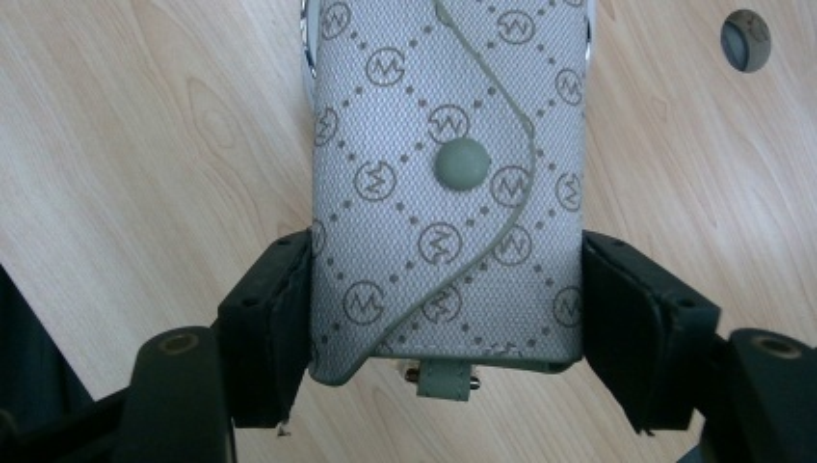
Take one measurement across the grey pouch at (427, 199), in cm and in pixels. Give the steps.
True size ~ 5.5 cm
Opposite edges: (315, 199), (580, 199)
Size in the image = 580 - 315 = 265 px
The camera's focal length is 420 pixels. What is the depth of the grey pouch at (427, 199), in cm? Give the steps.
Distance from the camera = focal length * true size / size in the image = 420 * 5.5 / 265 = 8.7 cm
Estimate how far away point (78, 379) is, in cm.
23.3
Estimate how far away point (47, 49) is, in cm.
22.2
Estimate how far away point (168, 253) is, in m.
0.23
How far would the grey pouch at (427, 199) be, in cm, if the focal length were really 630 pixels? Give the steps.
Distance from the camera = focal length * true size / size in the image = 630 * 5.5 / 265 = 13.1 cm
